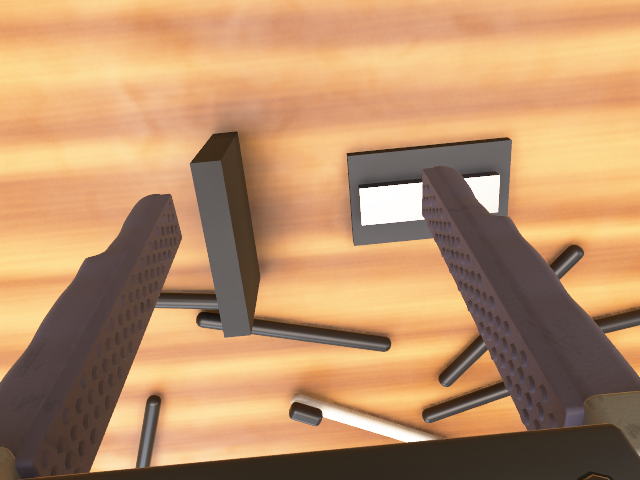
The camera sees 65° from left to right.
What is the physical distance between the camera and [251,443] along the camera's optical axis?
406 millimetres

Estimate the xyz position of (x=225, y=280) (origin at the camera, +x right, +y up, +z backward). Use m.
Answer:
(-0.050, -0.021, -0.269)

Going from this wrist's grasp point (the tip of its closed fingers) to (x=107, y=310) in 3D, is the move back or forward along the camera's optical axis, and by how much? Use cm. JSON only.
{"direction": "back", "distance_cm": 5.8}

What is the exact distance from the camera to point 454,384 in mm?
389

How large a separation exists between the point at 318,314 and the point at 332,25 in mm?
190

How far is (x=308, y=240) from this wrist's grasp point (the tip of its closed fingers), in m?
0.170

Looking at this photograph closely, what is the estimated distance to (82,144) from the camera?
307 mm

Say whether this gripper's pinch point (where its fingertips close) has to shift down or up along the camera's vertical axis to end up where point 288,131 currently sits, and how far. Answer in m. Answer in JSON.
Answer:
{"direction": "up", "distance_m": 0.054}

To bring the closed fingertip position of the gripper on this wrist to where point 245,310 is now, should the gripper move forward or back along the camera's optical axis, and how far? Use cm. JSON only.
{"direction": "forward", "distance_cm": 10.9}

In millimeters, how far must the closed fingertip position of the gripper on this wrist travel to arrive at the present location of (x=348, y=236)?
172

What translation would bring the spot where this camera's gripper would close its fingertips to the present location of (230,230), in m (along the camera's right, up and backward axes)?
(-0.039, -0.007, -0.090)

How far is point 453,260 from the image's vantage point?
134mm

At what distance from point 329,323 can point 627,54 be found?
251 millimetres

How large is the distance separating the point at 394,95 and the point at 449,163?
53 millimetres

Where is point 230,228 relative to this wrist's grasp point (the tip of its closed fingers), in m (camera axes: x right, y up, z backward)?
(-0.039, -0.006, -0.089)

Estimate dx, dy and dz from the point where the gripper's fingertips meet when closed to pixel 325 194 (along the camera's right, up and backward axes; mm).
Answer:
(10, 17, -157)

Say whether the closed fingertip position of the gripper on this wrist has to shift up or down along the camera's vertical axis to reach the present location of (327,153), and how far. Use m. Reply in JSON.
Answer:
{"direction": "up", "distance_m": 0.042}

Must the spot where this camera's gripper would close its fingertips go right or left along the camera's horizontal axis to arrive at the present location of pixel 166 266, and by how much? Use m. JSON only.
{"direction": "left", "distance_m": 0.039}

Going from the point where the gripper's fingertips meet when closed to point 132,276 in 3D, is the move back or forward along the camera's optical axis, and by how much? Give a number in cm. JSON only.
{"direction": "back", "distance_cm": 4.4}

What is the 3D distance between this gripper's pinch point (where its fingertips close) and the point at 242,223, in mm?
129
